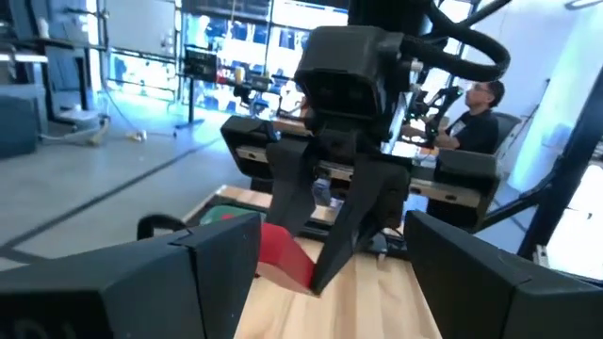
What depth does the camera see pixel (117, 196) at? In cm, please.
248.0
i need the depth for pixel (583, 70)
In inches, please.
133.5
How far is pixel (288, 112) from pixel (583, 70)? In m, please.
3.509
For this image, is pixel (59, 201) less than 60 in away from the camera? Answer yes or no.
no
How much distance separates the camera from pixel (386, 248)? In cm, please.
69.6
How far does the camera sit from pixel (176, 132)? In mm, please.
4418
